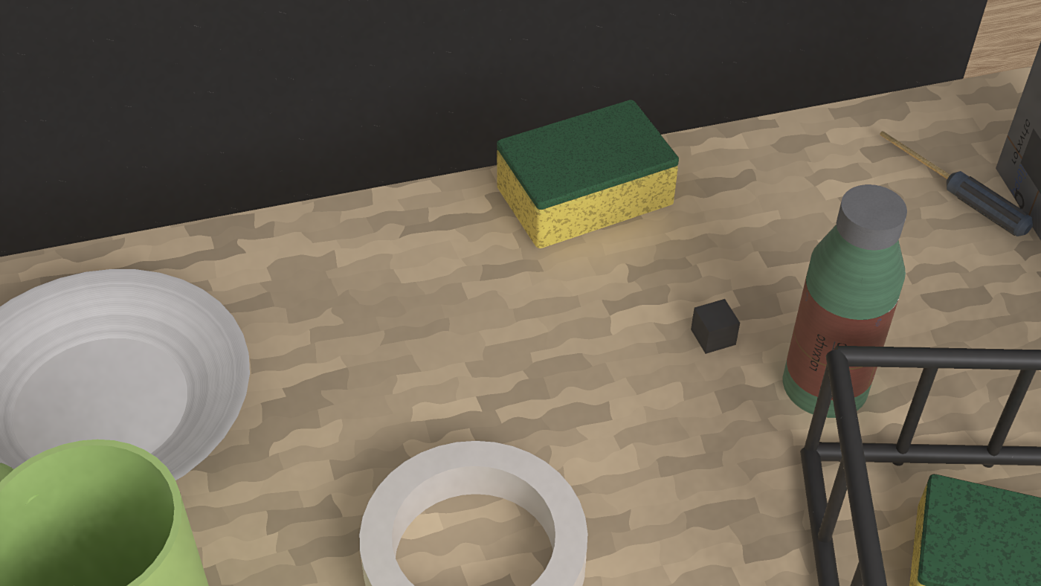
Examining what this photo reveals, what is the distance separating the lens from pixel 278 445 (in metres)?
0.714

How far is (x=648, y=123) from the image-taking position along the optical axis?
82.4 cm

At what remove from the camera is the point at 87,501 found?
0.600 m

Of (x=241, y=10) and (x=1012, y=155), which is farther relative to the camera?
(x=241, y=10)

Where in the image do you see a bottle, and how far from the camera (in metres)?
(848, 293), 0.660 metres

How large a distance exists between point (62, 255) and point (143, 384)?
0.115m

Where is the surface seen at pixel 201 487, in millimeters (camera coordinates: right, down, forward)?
(-158, 96, 697)

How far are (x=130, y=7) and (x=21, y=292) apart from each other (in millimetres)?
197

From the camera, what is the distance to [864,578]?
1.868 feet

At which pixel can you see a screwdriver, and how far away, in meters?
(978, 196), 0.821 meters

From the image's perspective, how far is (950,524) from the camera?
0.653 m

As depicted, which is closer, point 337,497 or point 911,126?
point 337,497

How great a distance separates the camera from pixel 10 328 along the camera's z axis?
743 mm

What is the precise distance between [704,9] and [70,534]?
587 millimetres

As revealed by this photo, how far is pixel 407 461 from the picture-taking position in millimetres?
679

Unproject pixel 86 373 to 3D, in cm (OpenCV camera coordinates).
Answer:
(-22.8, 4.2, 73.9)

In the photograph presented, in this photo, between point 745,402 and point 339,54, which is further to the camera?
point 339,54

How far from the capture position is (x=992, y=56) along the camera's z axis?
2.407 metres

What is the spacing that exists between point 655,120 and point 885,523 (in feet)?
1.480
